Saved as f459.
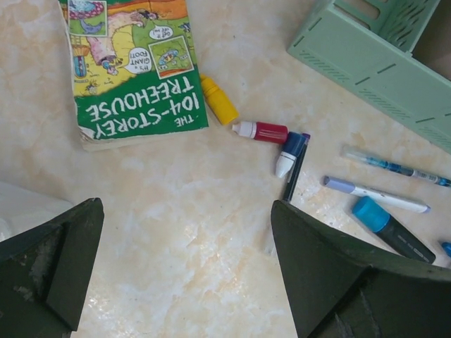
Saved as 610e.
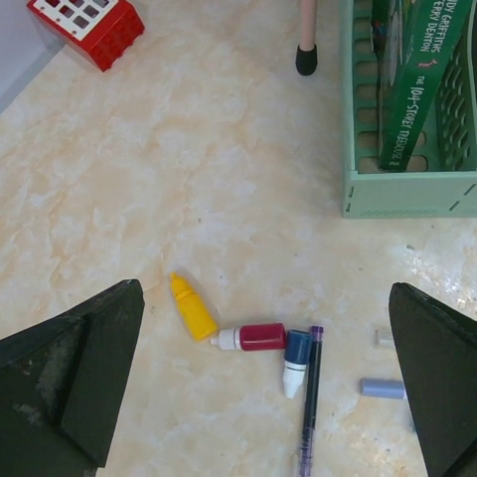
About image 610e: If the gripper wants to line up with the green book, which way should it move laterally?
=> right
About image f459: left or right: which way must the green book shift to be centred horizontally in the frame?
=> right
